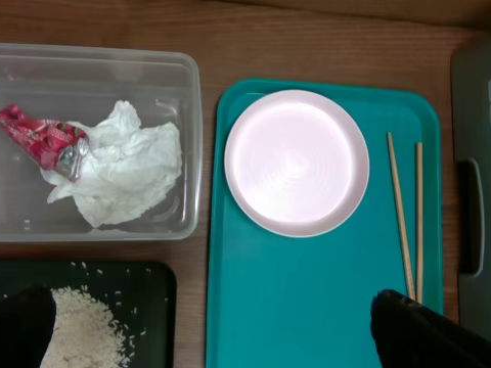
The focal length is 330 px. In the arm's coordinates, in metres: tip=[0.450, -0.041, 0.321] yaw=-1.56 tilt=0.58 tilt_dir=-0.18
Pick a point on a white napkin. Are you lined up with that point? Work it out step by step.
White napkin: at (126, 169)
Spot straight below the gripper: (182, 240)
Offset right in the picture ~ -0.067 m
Offset up in the picture ~ 0.084 m
Picture right, in the arm's axes = (cos(yaw), sin(yaw)) = (cos(-1.56), sin(-1.56)) = (0.011, -1.000)
Picture up, in the arm's axes = (-sin(yaw), cos(yaw)) = (1.000, 0.011)
Move = offset right * picture right + offset up * picture up = -0.067 * (0.011, -1.000) + 0.084 * (1.000, 0.011) = (0.083, 0.068) m
Goal = tip + move = (0.450, -0.041) + (0.083, 0.068) = (0.533, 0.027) m
Length of the move = sqrt(0.083**2 + 0.068**2) = 0.107 m
Lined up (within 0.02 m)? 0.107 >= 0.02, so no
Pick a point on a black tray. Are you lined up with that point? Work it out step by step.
Black tray: at (158, 307)
Spot straight below the gripper: (182, 240)
Offset right in the picture ~ -0.029 m
Offset up in the picture ~ -0.080 m
Picture right, in the arm's axes = (cos(yaw), sin(yaw)) = (cos(-1.56), sin(-1.56)) = (0.011, -1.000)
Picture up, in the arm's axes = (-sin(yaw), cos(yaw)) = (1.000, 0.011)
Move = offset right * picture right + offset up * picture up = -0.029 * (0.011, -1.000) + (-0.080) * (1.000, 0.011) = (-0.080, 0.028) m
Goal = tip + move = (0.450, -0.041) + (-0.080, 0.028) = (0.370, -0.013) m
Length of the move = sqrt((-0.080)**2 + 0.028**2) = 0.085 m
Lined up (within 0.02 m)? 0.085 >= 0.02, so no
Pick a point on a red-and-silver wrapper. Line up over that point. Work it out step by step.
Red-and-silver wrapper: at (34, 132)
Spot straight below the gripper: (182, 240)
Offset right in the picture ~ -0.169 m
Offset up in the picture ~ 0.121 m
Picture right, in the arm's axes = (cos(yaw), sin(yaw)) = (cos(-1.56), sin(-1.56)) = (0.011, -1.000)
Picture up, in the arm's axes = (-sin(yaw), cos(yaw)) = (1.000, 0.011)
Move = offset right * picture right + offset up * picture up = -0.169 * (0.011, -1.000) + 0.121 * (1.000, 0.011) = (0.119, 0.170) m
Goal = tip + move = (0.450, -0.041) + (0.119, 0.170) = (0.569, 0.129) m
Length of the move = sqrt(0.119**2 + 0.170**2) = 0.208 m
Lined up to begin with (within 0.02 m)? 0.208 >= 0.02, so no
